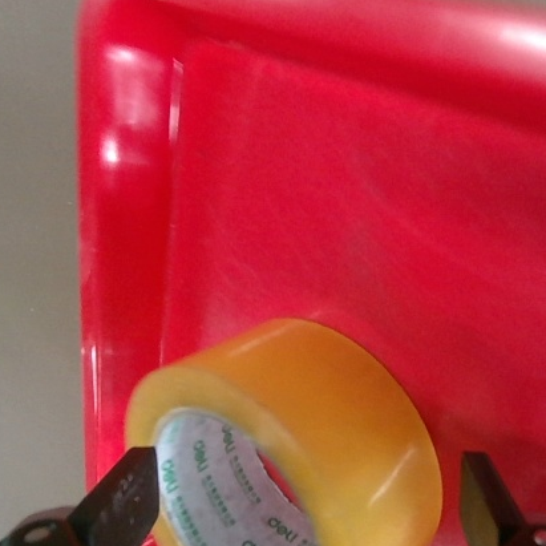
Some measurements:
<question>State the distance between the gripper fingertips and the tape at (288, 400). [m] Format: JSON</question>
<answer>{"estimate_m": 0.026}</answer>
